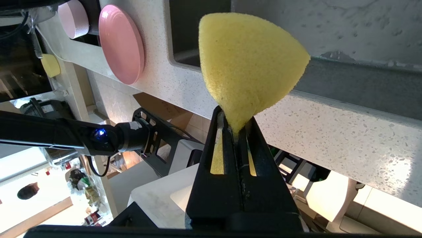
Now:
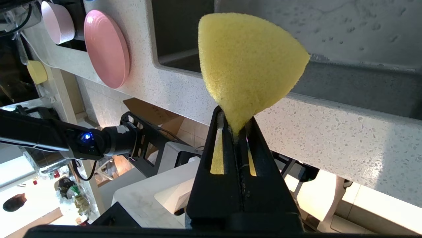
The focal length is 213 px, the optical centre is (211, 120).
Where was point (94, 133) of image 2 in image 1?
[107, 129]
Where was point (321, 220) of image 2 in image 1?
[331, 220]
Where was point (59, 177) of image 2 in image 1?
[70, 168]
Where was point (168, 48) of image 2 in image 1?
[185, 44]
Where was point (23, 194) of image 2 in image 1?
[35, 183]
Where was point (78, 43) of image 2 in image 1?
[92, 37]
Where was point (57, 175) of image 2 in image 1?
[68, 166]
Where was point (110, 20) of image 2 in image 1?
[126, 15]
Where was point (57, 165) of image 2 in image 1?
[69, 157]
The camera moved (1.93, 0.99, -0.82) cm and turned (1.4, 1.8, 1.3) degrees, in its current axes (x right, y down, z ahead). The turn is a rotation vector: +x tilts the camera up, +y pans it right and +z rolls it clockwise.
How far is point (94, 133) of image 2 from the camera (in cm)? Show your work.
Same point in image 1: (107, 129)
Lens distortion: small
Without the rotation = (107, 129) rotated by (-1.4, -1.8, -1.3) degrees = (99, 137)
Parallax in x = 99 - 94 = 5 px, too small to triangulate
Estimated depth ≈ 56.2 cm
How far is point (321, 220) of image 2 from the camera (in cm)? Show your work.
Same point in image 1: (331, 220)
Lens distortion: small
Without the rotation = (331, 220) rotated by (-1.4, -1.8, -1.3) degrees = (326, 222)
Parallax in x = 326 - 321 = 5 px, too small to triangulate
Estimated depth ≈ 106.7 cm
